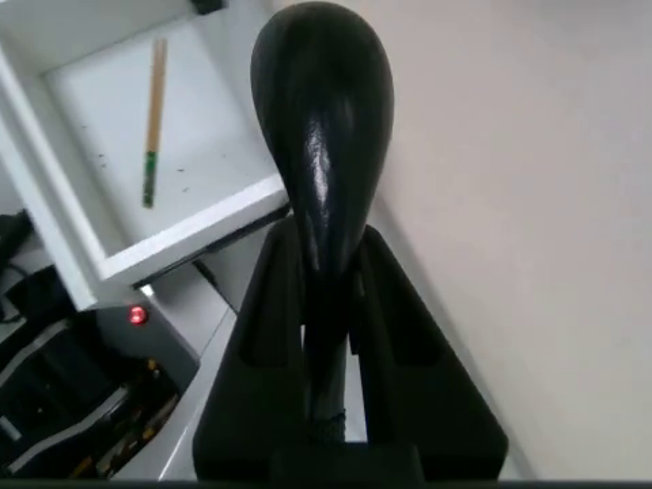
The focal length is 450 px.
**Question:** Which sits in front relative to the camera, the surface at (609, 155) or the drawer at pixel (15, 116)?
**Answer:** surface at (609, 155)

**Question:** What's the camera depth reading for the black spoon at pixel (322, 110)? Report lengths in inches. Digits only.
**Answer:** 4.0

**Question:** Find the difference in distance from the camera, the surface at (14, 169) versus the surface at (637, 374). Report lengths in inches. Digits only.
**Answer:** 7.1

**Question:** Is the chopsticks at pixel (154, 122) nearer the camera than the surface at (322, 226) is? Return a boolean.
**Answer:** False

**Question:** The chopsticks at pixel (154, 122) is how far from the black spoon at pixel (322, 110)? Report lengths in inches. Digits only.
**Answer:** 20.9

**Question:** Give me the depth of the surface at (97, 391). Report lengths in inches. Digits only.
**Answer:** 27.4

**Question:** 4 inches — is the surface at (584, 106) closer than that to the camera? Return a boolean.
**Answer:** False

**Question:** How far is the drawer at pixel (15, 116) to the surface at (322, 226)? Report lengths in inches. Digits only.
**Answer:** 17.7

